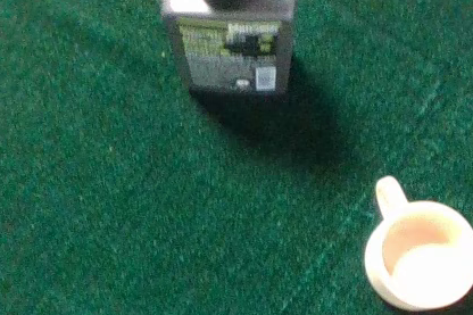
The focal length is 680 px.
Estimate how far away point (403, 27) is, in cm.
42.7
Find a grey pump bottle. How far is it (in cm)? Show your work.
Pixel: (229, 18)
Opposite edges: (167, 27), (292, 27)
Span in pixels = 292 − 167 = 125 px
True span ≈ 6.1 cm
Distance from the camera = focal length × true span / span in pixels = 680 × 6.1 / 125 = 33.2 cm
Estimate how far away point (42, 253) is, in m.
0.400
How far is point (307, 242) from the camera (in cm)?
40.3
